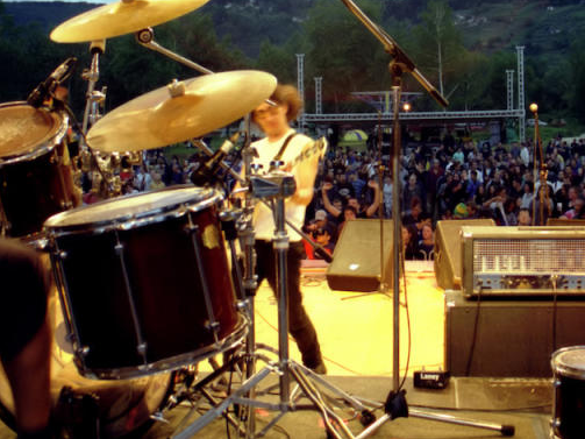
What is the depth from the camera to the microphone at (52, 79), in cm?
300.6
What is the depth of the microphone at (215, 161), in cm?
243.0
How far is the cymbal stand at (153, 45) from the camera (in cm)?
329.5
